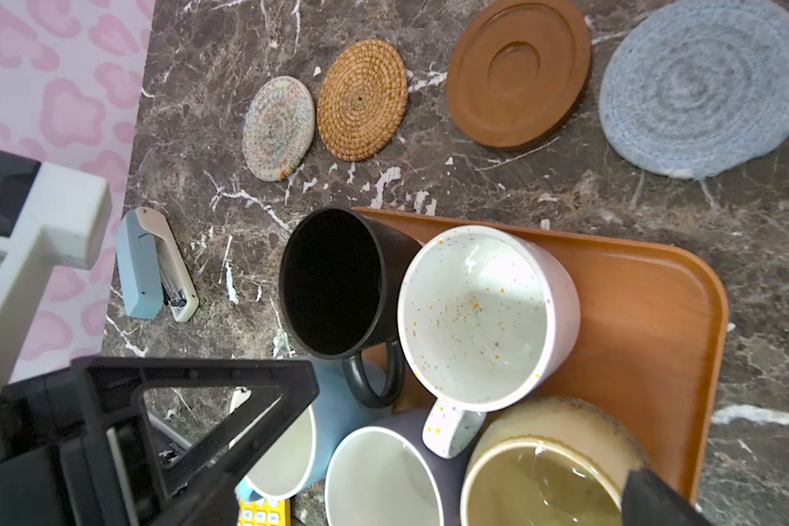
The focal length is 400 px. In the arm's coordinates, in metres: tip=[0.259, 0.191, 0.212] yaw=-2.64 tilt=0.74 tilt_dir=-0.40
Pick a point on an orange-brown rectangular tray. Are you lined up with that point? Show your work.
Orange-brown rectangular tray: pixel (642, 364)
Where the gripper would land if lowered straight down: (577, 373)
Error right in the image ~ 0.039 m
Error up in the image ~ 0.008 m
Image right, in the arm's axes = (cos(yaw), sin(yaw)) = (cos(-2.64), sin(-2.64)) = (-0.877, -0.481)
Image up, in the arm's axes = (-sin(yaw), cos(yaw)) = (0.481, -0.877)
Move = error right * image right + error up * image up = 0.039 * (-0.877, -0.481) + 0.008 * (0.481, -0.877) = (-0.030, -0.026) m
New position = tip + move = (0.259, 0.191) + (-0.030, -0.026) = (0.229, 0.165) m
Distance to move = sqrt((-0.030)**2 + (-0.026)**2) = 0.040 m
Lined up (within 0.02 m)? 0.040 >= 0.02, so no
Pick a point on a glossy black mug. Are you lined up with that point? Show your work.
Glossy black mug: pixel (348, 257)
Where the gripper would land if lowered straight down: (577, 373)
Error right in the image ~ -0.156 m
Error up in the image ~ 0.076 m
Image right, in the arm's axes = (cos(yaw), sin(yaw)) = (cos(-2.64), sin(-2.64)) = (-0.877, -0.481)
Image up, in the arm's axes = (-sin(yaw), cos(yaw)) = (0.481, -0.877)
Move = error right * image right + error up * image up = -0.156 * (-0.877, -0.481) + 0.076 * (0.481, -0.877) = (0.173, 0.008) m
New position = tip + move = (0.259, 0.191) + (0.173, 0.008) = (0.432, 0.199) m
Distance to move = sqrt(0.173**2 + 0.008**2) = 0.173 m
Lined up (within 0.02 m)? 0.173 >= 0.02, so no
